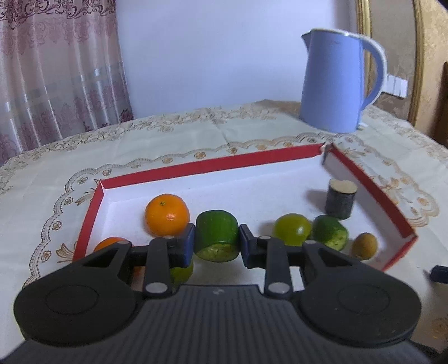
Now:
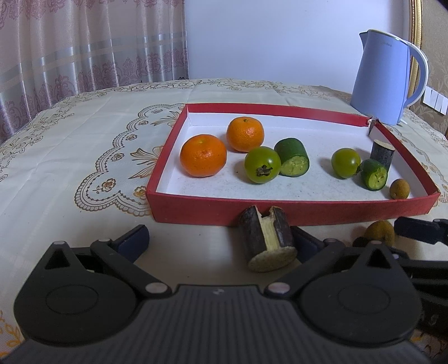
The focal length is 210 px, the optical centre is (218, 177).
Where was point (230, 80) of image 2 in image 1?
[163, 117]
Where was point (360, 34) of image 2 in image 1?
[303, 36]
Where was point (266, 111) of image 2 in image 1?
[193, 169]
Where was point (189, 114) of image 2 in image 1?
[106, 191]
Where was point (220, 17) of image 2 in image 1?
[155, 40]
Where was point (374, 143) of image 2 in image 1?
[330, 187]
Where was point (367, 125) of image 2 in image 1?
[320, 152]
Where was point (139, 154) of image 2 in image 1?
[63, 252]
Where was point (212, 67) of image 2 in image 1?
[154, 95]
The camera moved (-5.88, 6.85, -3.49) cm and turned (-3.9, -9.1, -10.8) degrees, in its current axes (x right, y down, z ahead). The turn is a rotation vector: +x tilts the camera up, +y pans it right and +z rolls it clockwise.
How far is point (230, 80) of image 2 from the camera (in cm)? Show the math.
Same point in image 1: (163, 117)
Lens distortion: too large to triangulate
Depth by eye ≈ 54.4 cm
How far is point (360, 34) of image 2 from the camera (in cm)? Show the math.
Same point in image 1: (303, 36)
Lens distortion: too large to triangulate
Depth by eye ≈ 34.8 cm
